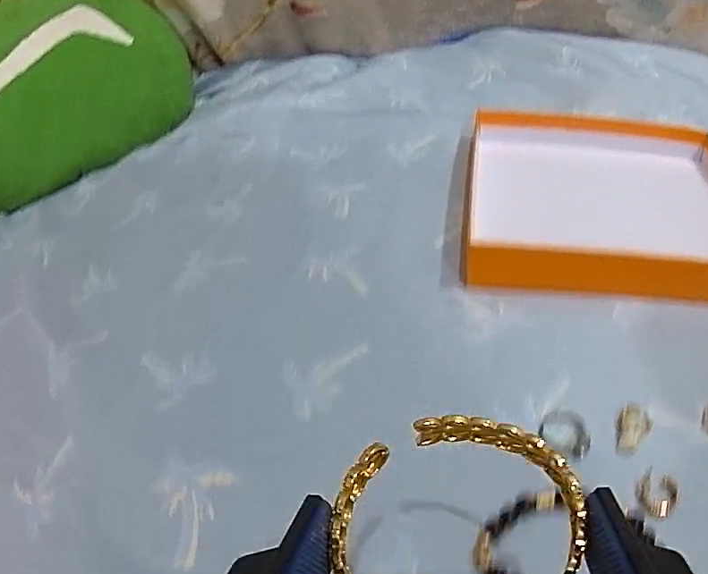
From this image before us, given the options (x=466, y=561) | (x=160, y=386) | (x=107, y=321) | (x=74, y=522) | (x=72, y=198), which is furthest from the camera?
(x=72, y=198)

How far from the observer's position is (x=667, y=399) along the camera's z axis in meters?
0.23

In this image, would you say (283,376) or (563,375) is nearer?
(563,375)

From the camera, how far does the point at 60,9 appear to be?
0.52 metres

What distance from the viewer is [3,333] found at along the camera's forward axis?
0.33 meters

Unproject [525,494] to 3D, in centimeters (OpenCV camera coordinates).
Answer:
(6.7, 8.2, 19.9)

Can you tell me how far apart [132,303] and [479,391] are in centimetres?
22.3

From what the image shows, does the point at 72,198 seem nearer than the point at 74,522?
No

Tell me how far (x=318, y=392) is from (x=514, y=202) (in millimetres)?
204

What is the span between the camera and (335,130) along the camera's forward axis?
0.49 m

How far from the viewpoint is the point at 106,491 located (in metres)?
0.23

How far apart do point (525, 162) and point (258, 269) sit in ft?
0.75

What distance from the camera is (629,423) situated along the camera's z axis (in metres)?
0.22

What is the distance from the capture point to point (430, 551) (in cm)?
18.7

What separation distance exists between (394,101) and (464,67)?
0.09 m

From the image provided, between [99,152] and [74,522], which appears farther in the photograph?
[99,152]

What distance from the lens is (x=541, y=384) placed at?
24.4 centimetres

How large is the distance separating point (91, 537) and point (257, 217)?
9.82 inches

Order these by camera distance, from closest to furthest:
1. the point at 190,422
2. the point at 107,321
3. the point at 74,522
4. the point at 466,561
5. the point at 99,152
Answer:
the point at 466,561 → the point at 74,522 → the point at 190,422 → the point at 107,321 → the point at 99,152

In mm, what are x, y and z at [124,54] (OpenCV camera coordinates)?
(-263, -262, 541)

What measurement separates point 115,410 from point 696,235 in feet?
1.25

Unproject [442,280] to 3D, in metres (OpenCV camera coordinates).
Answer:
(0.051, -0.004, 0.313)

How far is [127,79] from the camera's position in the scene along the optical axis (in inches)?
21.19
